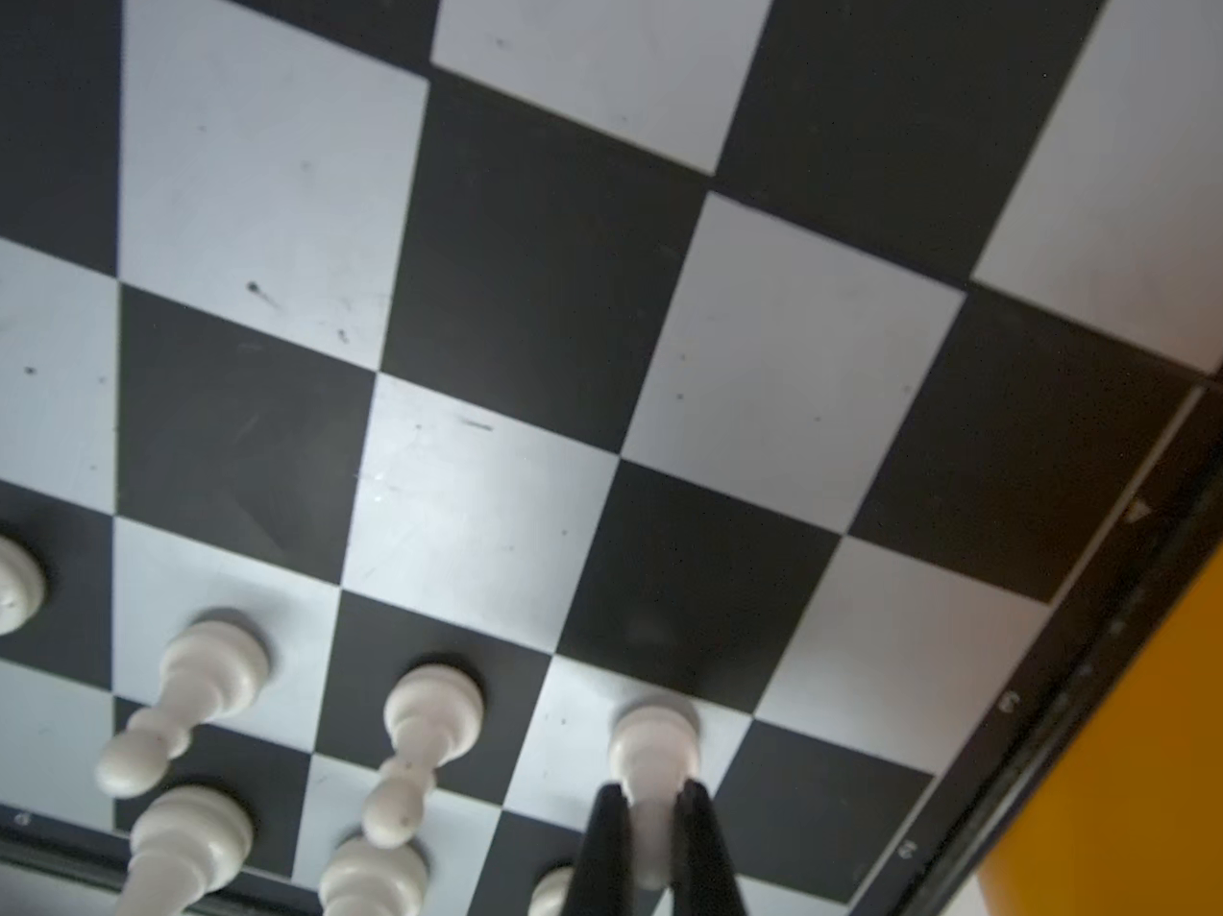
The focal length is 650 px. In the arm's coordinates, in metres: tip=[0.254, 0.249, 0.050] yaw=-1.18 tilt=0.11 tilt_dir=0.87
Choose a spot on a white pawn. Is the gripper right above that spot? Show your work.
White pawn: at (650, 750)
Going straight down, the gripper lands at: (640, 752)
Gap right in the image ≈ 0.002 m
Gap up in the image ≈ 0.002 m
Image right, in the arm's axes = (cos(yaw), sin(yaw)) = (cos(-1.18), sin(-1.18)) = (0.381, -0.925)
Image up, in the arm's axes = (-sin(yaw), cos(yaw)) = (0.925, 0.381)
Move = gap right * image right + gap up * image up = 0.002 * (0.381, -0.925) + 0.002 * (0.925, 0.381) = (0.003, -0.001) m
Target = tip + move = (0.254, 0.249) + (0.003, -0.001) = (0.257, 0.248) m
Distance to move = sqrt(0.003^2 + (-0.001)^2) = 0.003 m
Lined up (within 0.02 m)? 0.003 < 0.02, so yes
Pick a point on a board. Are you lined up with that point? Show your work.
Board: at (545, 255)
Going straight down, the gripper lands at: (640, 752)
Gap right in the image ≈ -0.012 m
Gap up in the image ≈ 0.073 m
Image right, in the arm's axes = (cos(yaw), sin(yaw)) = (cos(-1.18), sin(-1.18)) = (0.381, -0.925)
Image up, in the arm's axes = (-sin(yaw), cos(yaw)) = (0.925, 0.381)
Move = gap right * image right + gap up * image up = -0.012 * (0.381, -0.925) + 0.073 * (0.925, 0.381) = (0.063, 0.039) m
Target = tip + move = (0.254, 0.249) + (0.063, 0.039) = (0.317, 0.288) m
Distance to move = sqrt(0.063^2 + 0.039^2) = 0.074 m
Lined up (within 0.02 m)? 0.074 >= 0.02, so no
